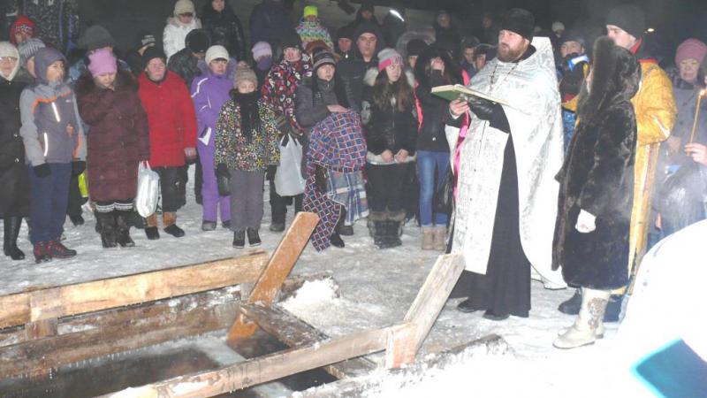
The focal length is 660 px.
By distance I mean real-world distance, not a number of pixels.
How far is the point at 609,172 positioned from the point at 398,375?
1.90 m

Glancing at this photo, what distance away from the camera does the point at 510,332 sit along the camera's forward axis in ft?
15.8

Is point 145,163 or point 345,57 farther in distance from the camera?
point 345,57

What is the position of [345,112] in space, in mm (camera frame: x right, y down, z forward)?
(-78, -893, 6832)

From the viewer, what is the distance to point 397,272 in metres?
6.38

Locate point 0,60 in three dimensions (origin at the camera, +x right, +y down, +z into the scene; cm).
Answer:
(-337, -132, 630)

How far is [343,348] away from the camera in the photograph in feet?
11.5

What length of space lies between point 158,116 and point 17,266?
215cm

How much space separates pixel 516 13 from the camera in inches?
187

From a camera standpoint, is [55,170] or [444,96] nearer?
[444,96]

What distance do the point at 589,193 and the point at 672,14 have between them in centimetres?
1674

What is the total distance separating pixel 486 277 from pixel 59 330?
10.2 ft

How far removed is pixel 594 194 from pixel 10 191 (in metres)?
5.37

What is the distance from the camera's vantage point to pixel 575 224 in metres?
4.40

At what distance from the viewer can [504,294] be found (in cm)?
505

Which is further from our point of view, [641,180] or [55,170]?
[55,170]

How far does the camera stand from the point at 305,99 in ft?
22.8

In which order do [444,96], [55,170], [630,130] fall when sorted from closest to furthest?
[630,130], [444,96], [55,170]

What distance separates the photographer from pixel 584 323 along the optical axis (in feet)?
14.6

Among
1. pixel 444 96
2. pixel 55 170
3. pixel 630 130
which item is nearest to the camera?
pixel 630 130

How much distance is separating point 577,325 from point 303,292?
2.06 meters

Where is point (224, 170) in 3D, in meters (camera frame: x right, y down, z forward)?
(-1.37, -0.30, 6.96)

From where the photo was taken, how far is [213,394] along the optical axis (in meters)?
3.10
